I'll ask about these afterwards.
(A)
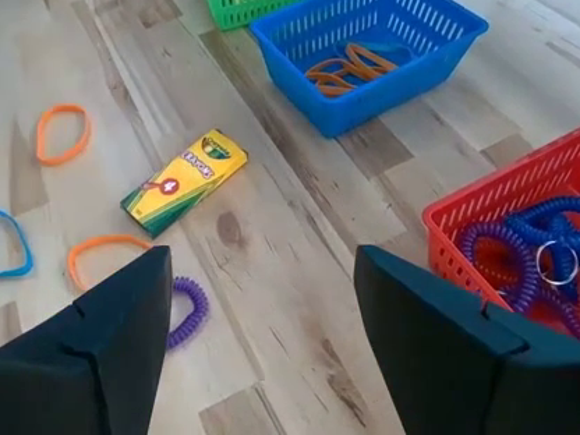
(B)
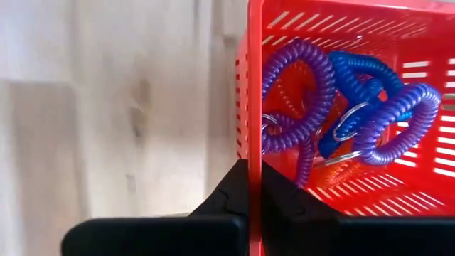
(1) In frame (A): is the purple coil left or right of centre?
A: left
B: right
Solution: A: left
